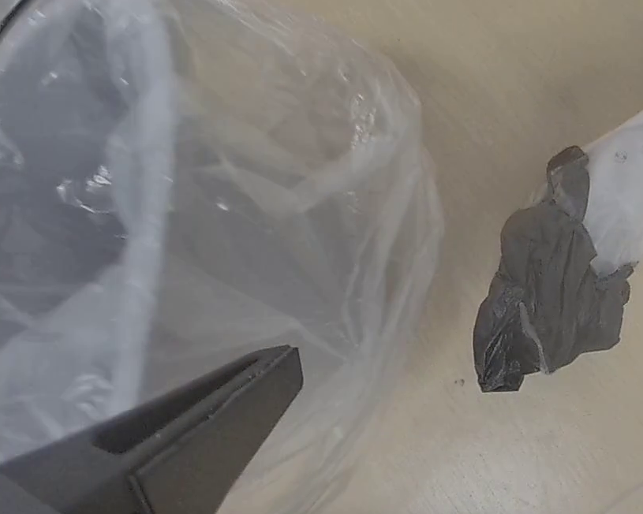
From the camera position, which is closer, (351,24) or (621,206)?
(621,206)

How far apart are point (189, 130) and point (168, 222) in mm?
26

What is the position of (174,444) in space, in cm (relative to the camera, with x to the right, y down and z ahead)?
(-2.5, 3.0, 6.9)

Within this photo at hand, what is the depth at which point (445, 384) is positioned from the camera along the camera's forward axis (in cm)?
29.6

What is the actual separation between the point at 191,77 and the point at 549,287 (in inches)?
6.59

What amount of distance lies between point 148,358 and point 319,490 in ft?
0.927

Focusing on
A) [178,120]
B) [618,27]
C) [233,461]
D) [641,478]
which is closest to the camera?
[233,461]

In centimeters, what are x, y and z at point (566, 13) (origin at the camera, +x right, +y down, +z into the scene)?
(21.4, -22.3, 28.3)

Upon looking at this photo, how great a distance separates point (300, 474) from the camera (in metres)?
0.340

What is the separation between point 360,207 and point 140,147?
0.068 meters

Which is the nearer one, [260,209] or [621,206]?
[260,209]

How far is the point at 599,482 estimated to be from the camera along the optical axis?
234 millimetres

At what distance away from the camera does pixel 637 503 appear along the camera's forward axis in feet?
0.715

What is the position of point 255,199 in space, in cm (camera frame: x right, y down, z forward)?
(-1.9, -1.5, 11.9)

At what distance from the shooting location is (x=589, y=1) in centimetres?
27.3

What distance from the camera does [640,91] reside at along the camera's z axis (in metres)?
0.245

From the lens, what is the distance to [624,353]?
0.774 ft

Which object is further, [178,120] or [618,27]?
[618,27]

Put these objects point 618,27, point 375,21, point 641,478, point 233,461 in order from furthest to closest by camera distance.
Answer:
point 375,21
point 618,27
point 641,478
point 233,461

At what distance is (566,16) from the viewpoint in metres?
0.283

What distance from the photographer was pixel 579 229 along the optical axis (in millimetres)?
182

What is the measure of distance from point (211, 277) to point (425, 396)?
23.7cm

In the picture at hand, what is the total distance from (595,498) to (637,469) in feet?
0.118
